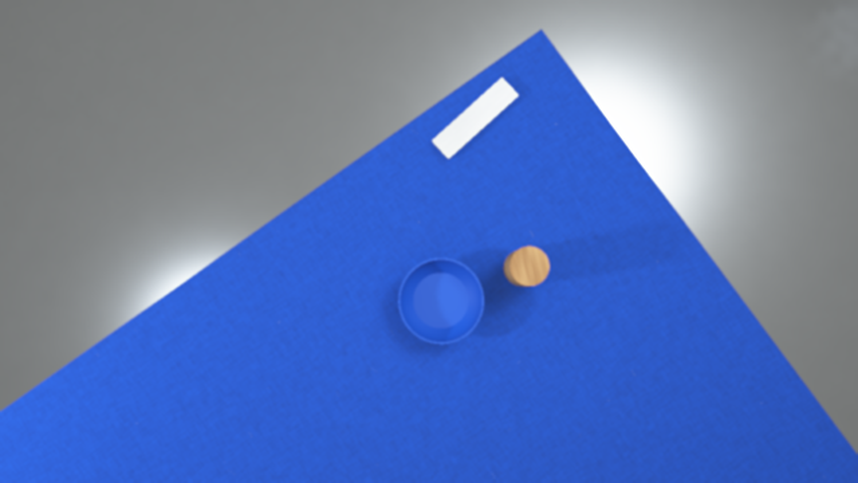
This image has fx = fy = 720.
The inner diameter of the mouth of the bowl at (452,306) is 91 mm.
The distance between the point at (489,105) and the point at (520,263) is 195 mm.
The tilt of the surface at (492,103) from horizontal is 1°.
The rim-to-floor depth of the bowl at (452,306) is 21 mm.
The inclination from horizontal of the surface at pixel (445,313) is 0°.
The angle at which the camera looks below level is 86°.
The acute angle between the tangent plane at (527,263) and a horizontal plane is 0°.
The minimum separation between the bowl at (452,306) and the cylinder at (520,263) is 32 mm.
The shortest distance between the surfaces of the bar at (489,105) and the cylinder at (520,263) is 130 mm.
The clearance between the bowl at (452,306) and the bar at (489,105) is 117 mm.
